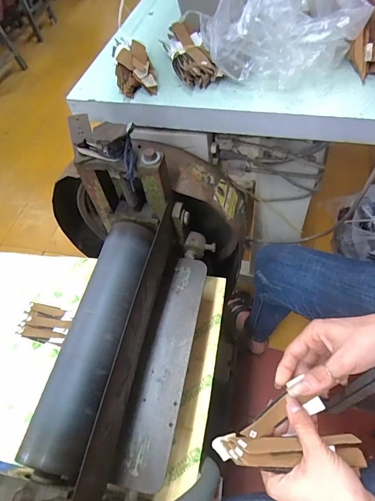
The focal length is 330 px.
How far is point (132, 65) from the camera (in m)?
0.49
